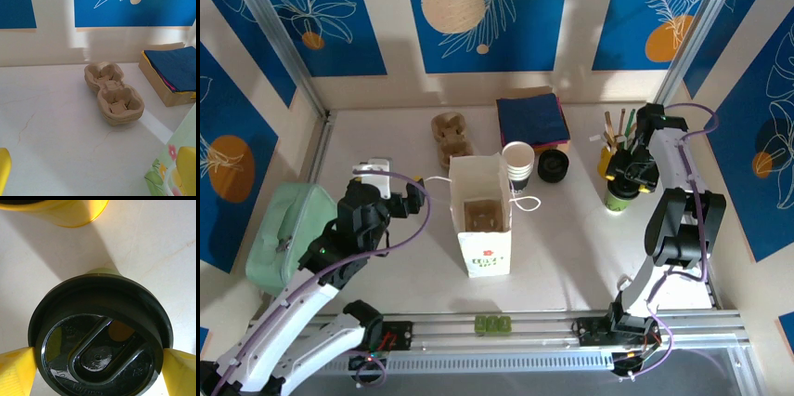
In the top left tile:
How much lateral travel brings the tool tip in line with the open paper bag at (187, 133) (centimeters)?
About 11.1 cm to the right, I think.

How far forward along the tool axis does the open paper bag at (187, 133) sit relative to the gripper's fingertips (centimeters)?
8.5 cm.

